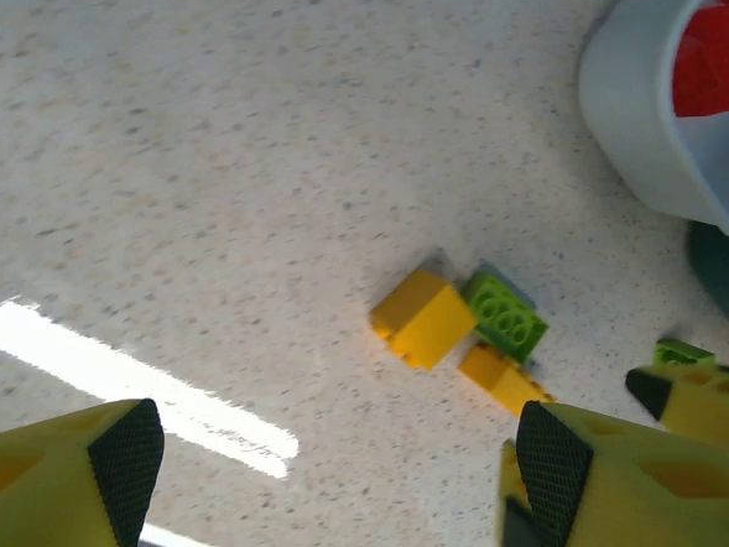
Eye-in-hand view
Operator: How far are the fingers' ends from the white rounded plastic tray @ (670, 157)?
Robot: 24.2 cm
